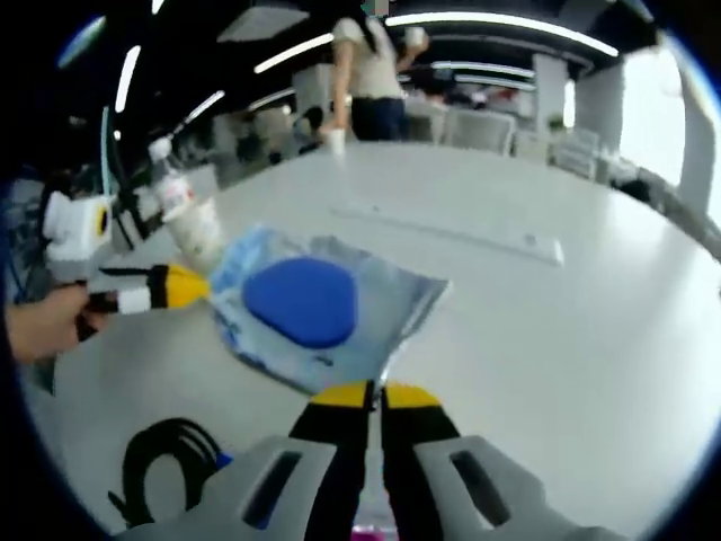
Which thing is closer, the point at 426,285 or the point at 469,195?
the point at 426,285

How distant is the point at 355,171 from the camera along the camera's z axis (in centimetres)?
48.6

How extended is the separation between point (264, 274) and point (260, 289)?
0.019m

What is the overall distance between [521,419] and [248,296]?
0.214 meters

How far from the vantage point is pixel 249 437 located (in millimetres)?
102

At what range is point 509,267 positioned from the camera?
0.199 m

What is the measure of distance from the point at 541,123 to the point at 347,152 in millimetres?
4922

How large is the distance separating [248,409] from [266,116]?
18.621ft

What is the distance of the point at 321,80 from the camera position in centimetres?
392.8

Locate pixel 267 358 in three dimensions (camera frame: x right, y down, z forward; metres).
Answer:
(-0.067, 0.055, 0.140)

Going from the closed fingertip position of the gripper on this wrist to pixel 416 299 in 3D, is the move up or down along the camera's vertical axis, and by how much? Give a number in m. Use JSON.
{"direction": "up", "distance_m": 0.038}

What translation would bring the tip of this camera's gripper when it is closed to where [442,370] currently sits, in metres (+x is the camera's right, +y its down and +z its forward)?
(0.032, 0.002, 0.005)

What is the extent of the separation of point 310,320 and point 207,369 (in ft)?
0.298

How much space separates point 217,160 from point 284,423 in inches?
217.21

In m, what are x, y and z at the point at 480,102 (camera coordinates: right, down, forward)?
(2.309, -3.633, 3.661)

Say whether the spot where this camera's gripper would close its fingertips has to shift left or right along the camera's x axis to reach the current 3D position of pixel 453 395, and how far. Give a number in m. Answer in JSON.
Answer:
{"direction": "right", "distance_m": 0.036}

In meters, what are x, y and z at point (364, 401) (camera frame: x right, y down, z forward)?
(-0.002, 0.048, 0.083)

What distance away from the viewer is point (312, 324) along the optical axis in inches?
6.13

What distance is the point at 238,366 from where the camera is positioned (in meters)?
0.141

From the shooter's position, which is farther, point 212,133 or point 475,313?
point 212,133

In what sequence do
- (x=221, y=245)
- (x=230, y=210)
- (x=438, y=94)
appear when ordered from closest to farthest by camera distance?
1. (x=221, y=245)
2. (x=230, y=210)
3. (x=438, y=94)

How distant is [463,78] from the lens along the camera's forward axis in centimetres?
340.8

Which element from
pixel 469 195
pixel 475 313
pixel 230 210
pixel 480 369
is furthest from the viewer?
pixel 230 210

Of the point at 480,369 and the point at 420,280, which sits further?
the point at 420,280

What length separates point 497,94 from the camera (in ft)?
11.160

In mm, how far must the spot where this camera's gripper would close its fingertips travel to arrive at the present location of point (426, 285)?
72

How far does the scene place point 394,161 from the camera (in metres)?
0.539
